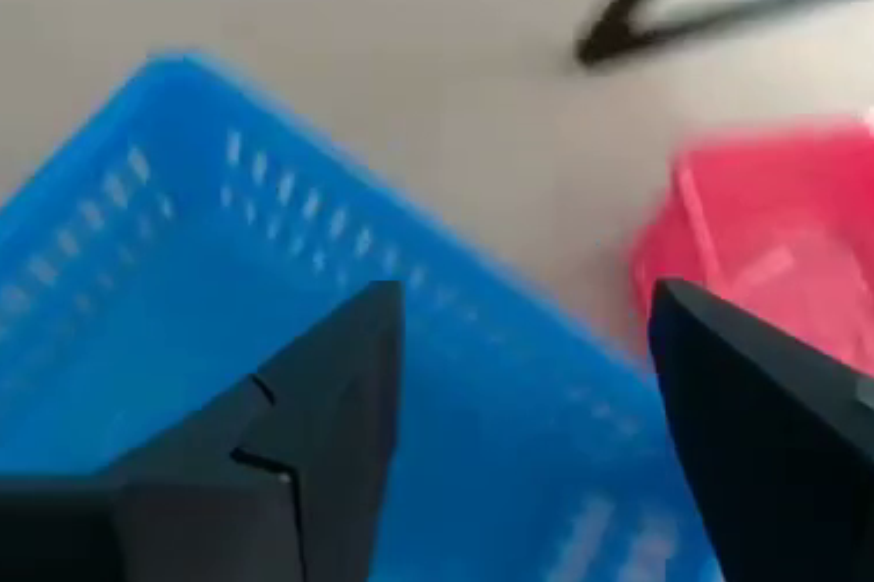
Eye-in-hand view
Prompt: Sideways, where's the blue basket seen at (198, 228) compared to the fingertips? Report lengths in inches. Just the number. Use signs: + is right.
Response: -3.2

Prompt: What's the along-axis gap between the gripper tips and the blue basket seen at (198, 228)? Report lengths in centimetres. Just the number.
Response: 8.0

